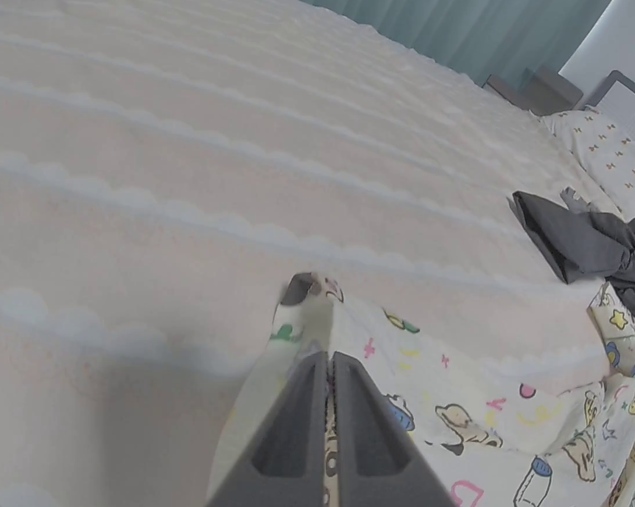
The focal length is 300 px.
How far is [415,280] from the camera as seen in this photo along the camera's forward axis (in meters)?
0.205

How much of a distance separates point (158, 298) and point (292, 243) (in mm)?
82

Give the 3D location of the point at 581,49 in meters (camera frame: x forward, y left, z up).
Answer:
(1.045, -1.445, 1.044)

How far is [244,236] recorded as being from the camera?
0.173 m

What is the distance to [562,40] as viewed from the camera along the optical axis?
107.1cm

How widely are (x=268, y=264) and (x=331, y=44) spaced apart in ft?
1.677

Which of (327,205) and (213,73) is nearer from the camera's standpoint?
(327,205)

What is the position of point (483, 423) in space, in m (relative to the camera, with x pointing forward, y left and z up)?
(0.137, -0.084, -0.092)

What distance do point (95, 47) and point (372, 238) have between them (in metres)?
0.325

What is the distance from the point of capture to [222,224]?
171 mm

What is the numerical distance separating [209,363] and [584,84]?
1.919 metres

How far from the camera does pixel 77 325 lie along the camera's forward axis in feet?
0.364

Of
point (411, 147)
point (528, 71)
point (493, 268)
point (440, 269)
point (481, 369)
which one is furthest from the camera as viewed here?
point (528, 71)

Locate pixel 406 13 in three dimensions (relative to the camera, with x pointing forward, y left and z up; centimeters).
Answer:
(95.3, -36.3, 96.2)

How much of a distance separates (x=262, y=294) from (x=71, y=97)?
0.211 meters

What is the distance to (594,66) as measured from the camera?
3.259ft

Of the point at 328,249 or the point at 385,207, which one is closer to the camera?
the point at 328,249

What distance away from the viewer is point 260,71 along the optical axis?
0.996 feet

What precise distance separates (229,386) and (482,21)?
1.585 m

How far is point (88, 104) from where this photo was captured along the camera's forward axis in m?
0.177

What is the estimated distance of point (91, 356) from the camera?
0.108 metres

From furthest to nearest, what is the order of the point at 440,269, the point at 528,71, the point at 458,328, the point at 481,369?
the point at 528,71
the point at 440,269
the point at 458,328
the point at 481,369

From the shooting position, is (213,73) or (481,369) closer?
(481,369)
